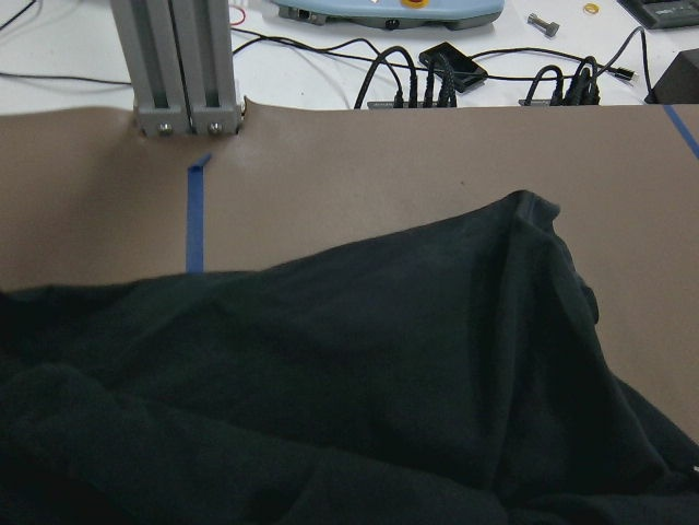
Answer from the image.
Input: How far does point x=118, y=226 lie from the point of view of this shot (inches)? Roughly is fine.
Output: Approx. 12 inches.
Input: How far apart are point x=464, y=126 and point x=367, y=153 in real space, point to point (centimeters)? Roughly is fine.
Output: Approx. 9 centimeters.
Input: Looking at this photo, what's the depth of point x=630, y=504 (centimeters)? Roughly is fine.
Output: Approx. 21 centimeters.
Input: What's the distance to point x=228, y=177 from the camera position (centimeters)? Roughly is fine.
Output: Approx. 34 centimeters.
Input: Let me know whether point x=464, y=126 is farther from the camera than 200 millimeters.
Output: Yep.
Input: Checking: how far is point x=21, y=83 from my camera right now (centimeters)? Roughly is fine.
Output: Approx. 51 centimeters.
